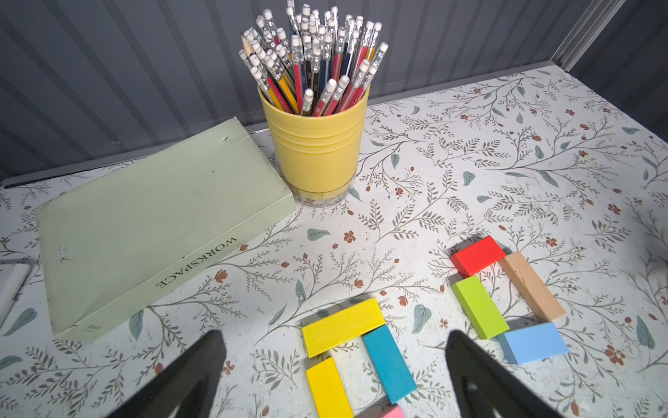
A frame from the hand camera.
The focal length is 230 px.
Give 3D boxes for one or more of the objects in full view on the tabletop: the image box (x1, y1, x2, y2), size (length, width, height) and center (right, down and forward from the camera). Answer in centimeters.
- light green box: [37, 118, 295, 341]; [26.6, 17.7, 4.5]; [-21.2, 0.5, 31.5] cm
- red wooden block: [451, 236, 506, 278]; [6.2, 2.9, 1.5]; [18.4, 6.0, 30.3] cm

